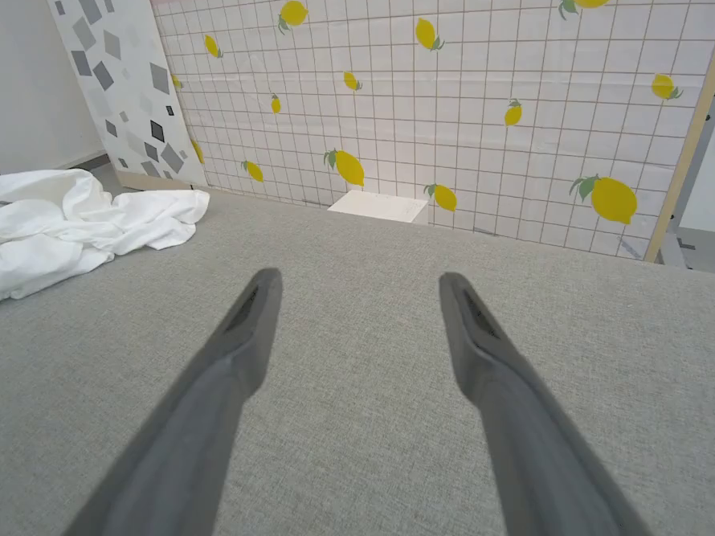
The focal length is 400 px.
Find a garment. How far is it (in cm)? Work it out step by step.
Position in the image: (34, 227)
Endpoints: (1, 176), (37, 290)
Span in pixels = √((37 − 1)² + (290 − 176)²) = 120 px
True span ≈ 11.9 cm
Distance = focal length × true span ÷ span in pixels = 400 × 11.9 ÷ 120 = 39.7 cm
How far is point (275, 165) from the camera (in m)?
1.151
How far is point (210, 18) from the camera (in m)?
1.002
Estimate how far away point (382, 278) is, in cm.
33.9
